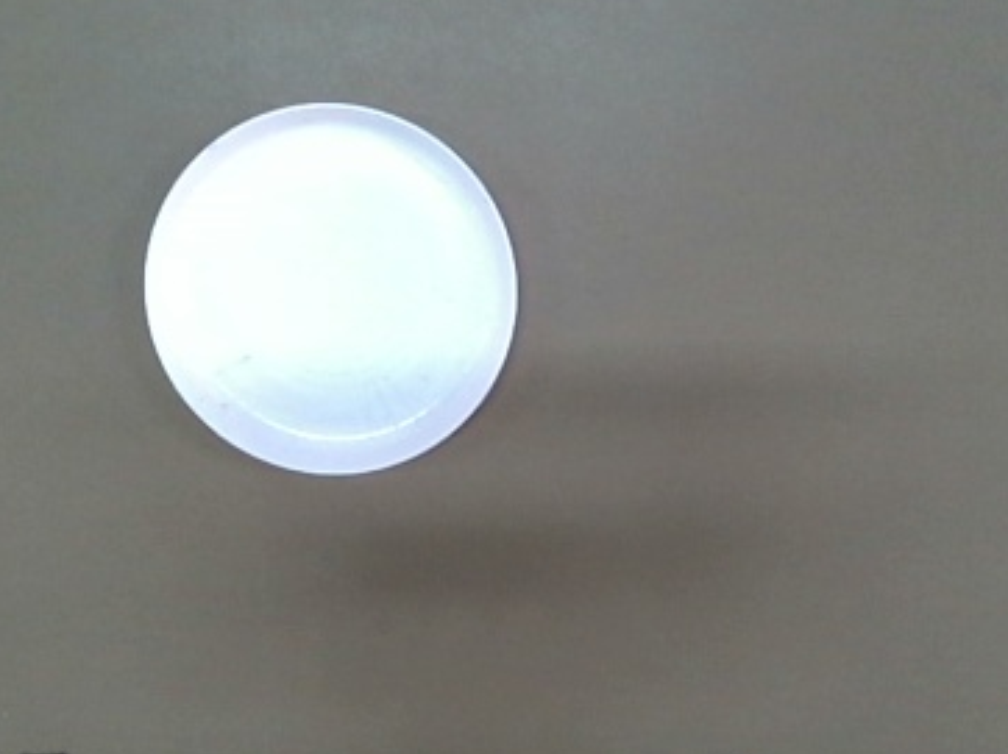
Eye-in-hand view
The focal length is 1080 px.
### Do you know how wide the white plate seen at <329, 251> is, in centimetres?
18.6 cm

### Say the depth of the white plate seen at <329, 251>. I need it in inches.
21.5 in

